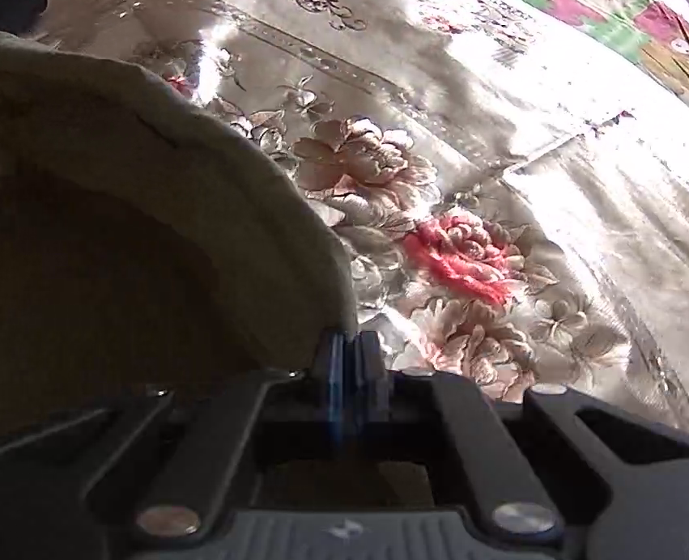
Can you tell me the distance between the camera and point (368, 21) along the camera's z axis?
0.622 metres

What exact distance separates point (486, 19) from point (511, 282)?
0.444m

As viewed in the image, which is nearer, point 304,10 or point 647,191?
point 647,191

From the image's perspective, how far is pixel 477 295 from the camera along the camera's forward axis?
0.412 meters

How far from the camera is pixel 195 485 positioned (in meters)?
0.065

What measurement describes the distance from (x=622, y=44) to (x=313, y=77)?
0.517 metres

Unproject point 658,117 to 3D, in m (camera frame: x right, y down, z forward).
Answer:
(0.377, -0.184, 0.634)

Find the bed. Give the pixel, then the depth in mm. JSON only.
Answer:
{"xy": [513, 112], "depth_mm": 565}

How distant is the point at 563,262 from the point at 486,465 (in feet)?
1.334

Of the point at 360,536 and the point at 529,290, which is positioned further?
the point at 529,290

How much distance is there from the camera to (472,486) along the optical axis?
0.214ft

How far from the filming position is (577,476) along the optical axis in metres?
0.070

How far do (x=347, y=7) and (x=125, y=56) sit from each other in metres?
0.271

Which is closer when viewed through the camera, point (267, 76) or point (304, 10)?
point (267, 76)

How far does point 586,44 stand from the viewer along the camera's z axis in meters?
0.724

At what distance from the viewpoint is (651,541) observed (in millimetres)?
54

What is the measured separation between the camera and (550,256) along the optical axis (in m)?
0.447

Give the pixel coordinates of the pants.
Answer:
(128, 176)

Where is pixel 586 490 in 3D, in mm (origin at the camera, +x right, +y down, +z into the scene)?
(29, 27, 68)
